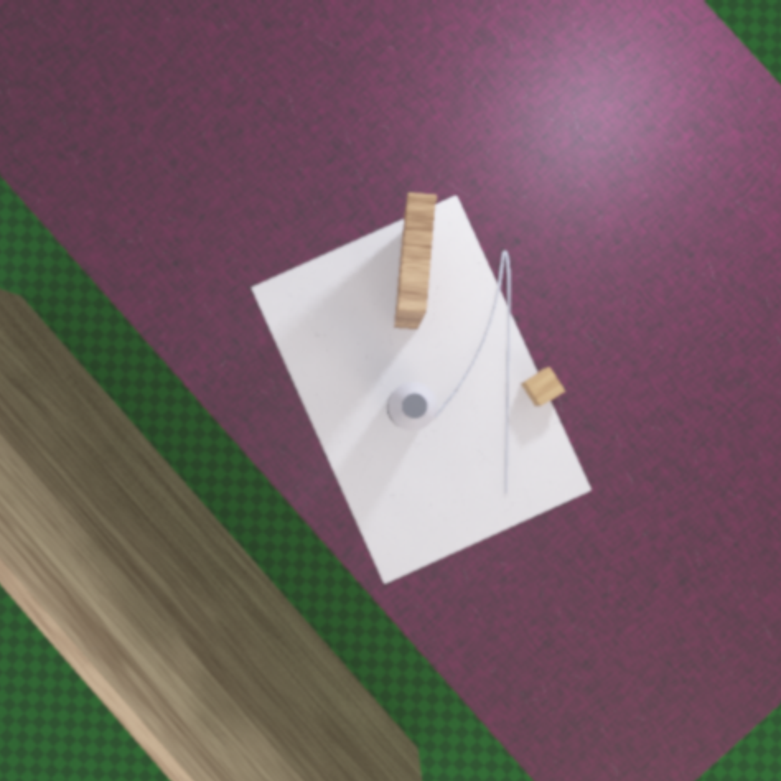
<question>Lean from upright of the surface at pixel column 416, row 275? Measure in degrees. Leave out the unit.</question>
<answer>90</answer>
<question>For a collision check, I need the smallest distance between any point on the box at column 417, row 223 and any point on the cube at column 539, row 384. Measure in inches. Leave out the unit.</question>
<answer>6</answer>
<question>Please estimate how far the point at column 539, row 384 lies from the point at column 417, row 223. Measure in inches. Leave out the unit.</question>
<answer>12</answer>
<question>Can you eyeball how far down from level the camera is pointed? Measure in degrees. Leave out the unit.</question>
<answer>88</answer>
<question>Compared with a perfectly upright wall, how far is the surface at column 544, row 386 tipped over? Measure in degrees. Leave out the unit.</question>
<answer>90</answer>
